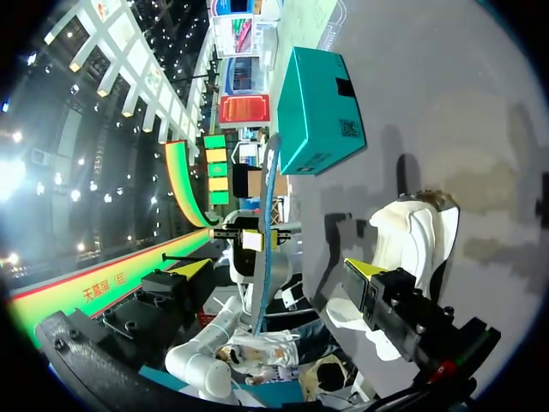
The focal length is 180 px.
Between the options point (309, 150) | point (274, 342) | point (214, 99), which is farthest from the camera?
point (214, 99)

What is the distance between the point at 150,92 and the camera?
191.28 inches

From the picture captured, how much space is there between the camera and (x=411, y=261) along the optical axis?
15.4 cm

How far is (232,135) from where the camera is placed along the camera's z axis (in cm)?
745.9

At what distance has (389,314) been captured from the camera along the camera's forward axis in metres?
0.05

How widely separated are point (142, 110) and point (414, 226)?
25.570 ft

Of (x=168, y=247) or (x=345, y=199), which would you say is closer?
(x=345, y=199)

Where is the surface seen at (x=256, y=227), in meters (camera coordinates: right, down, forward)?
(-0.039, 0.055, 0.328)

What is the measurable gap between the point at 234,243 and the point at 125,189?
21.535 ft

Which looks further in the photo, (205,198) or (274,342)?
(205,198)

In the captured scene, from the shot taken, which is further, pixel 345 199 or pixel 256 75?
pixel 256 75

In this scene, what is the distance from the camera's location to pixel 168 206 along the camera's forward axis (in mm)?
6928

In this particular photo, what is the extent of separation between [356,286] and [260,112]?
787.4cm

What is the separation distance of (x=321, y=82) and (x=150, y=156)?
7.48 meters

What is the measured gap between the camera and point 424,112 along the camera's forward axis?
0.18m

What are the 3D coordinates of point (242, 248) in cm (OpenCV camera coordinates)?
(-6.5, 9.2, 31.5)

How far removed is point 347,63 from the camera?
1.182 feet

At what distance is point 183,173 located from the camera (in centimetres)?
661.9

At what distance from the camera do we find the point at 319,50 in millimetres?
372

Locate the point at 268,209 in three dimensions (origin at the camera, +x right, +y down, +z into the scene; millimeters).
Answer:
(-12, 14, 220)

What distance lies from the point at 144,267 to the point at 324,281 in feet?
22.55

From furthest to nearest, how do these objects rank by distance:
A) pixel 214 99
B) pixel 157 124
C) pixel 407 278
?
pixel 214 99 > pixel 157 124 > pixel 407 278

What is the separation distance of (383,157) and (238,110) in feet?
25.66
